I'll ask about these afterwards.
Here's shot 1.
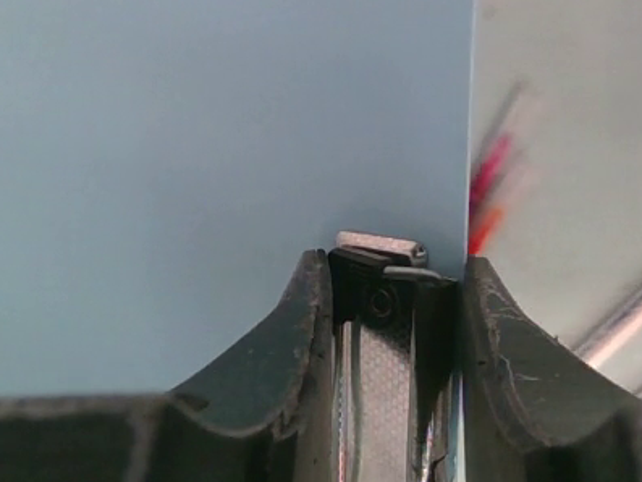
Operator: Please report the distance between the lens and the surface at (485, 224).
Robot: 33.8 cm
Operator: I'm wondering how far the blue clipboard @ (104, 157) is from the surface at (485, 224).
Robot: 20.8 cm
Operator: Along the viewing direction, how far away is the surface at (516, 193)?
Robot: 34.4 cm
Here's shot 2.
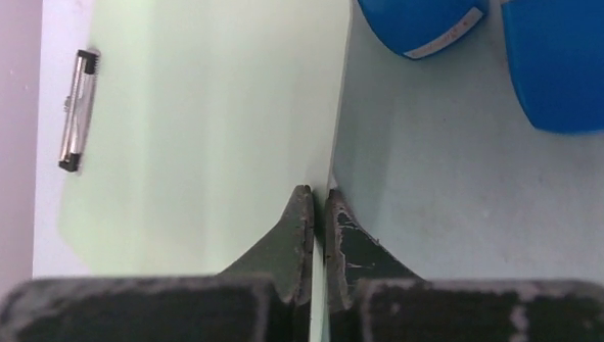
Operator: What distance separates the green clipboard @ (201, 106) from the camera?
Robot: 25.1 cm
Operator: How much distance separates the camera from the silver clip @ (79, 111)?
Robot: 33.9 cm
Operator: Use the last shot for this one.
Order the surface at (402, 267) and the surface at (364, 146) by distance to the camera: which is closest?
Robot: the surface at (402, 267)
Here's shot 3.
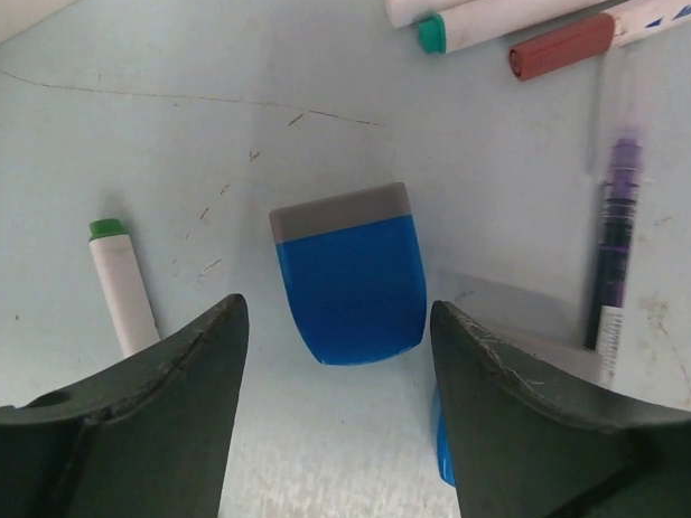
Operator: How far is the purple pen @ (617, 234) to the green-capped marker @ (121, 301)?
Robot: 16.7 cm
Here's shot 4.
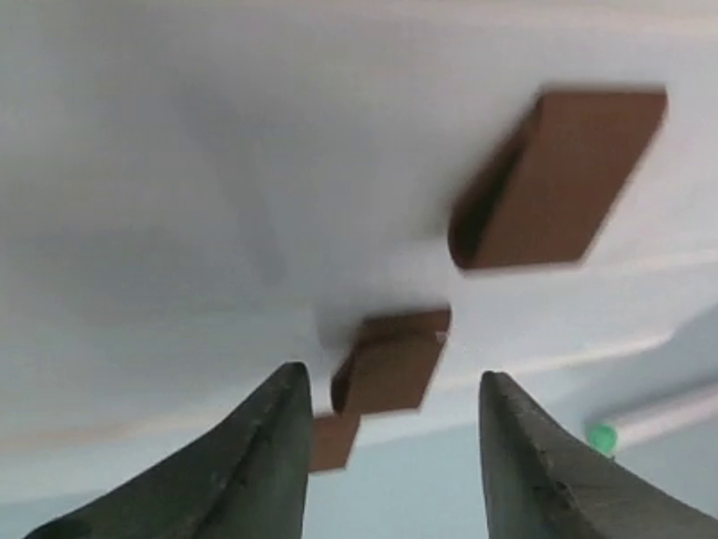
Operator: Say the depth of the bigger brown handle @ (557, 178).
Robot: 10.5 cm
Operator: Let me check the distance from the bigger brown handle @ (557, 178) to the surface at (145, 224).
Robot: 5.6 cm
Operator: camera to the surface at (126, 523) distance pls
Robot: 8.0 cm
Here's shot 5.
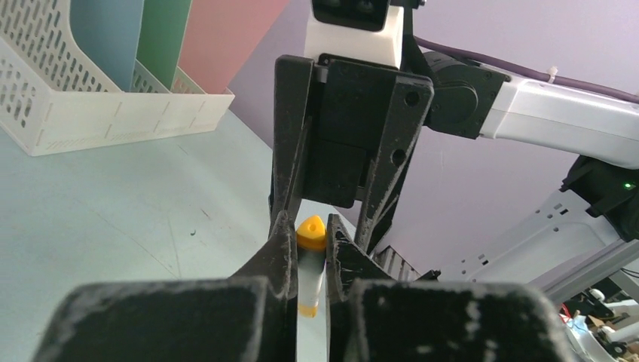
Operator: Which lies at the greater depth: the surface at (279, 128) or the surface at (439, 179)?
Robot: the surface at (439, 179)
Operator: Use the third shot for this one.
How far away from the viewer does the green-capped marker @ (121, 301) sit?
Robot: 16.4 cm
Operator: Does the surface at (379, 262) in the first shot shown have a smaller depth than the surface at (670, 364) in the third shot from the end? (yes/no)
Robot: yes
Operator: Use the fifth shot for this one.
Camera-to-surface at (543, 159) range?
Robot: 63.2 cm
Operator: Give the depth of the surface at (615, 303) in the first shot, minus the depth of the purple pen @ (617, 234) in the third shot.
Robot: 17.8 cm
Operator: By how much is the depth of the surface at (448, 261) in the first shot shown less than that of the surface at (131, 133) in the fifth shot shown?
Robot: 31.2 cm
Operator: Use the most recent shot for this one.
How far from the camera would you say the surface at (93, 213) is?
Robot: 35.9 cm
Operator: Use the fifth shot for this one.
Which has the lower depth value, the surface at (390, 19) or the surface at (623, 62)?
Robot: the surface at (390, 19)
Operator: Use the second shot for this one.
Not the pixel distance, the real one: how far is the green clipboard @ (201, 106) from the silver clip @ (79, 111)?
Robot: 14.2 cm
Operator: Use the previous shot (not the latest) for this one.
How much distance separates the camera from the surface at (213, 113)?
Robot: 8.6 cm
